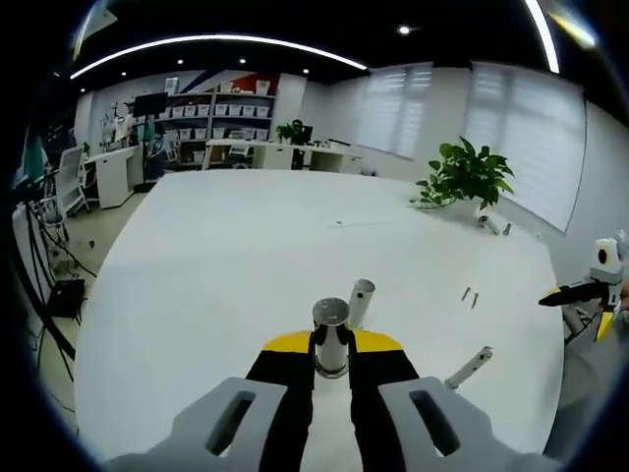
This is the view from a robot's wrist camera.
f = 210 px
Find the distance between pixel [469, 144] and the camera. (Unit: m)
Answer: 0.68 m.
Find the distance between pixel [301, 133] and the camera. (Unit: m)
Answer: 3.09 m.
Find the distance between pixel [166, 192] and the camera. (Unit: m)
Answer: 0.47 m.
Find the distance between pixel [428, 118] and the camera. (Unit: m)
Answer: 2.44 m.
Find the distance between pixel [500, 164] and the camera. (Unit: m)
Answer: 0.62 m.
Find the distance between pixel [369, 88] and the camera. (Unit: m)
Answer: 3.36 m.
